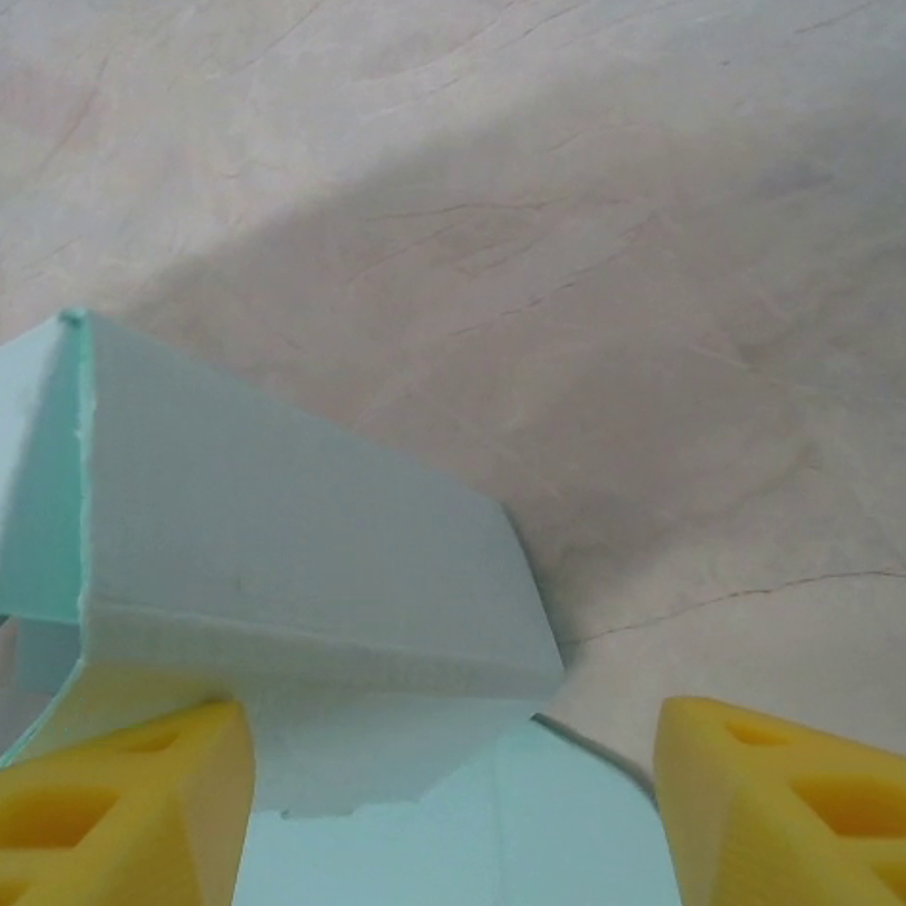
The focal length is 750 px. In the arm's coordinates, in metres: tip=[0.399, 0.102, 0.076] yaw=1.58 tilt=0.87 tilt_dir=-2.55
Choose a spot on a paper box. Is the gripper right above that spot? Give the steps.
Paper box: pixel (186, 539)
Going straight down, the gripper lands at: (633, 699)
Offset right in the image: about -0.020 m
Offset up in the image: about 0.024 m
Image right, in the arm's axes = (cos(yaw), sin(yaw)) = (cos(1.58), sin(1.58)) = (-0.009, 1.000)
Image up, in the arm's axes = (-sin(yaw), cos(yaw)) = (-1.000, -0.009)
Move = offset right * image right + offset up * image up = -0.020 * (-0.009, 1.000) + 0.024 * (-1.000, -0.009) = (-0.024, -0.020) m
New position = tip + move = (0.399, 0.102) + (-0.024, -0.020) = (0.375, 0.082) m
Distance to move = sqrt((-0.024)^2 + (-0.020)^2) = 0.031 m
Lined up (within 0.02 m)? 0.031 >= 0.02, so no
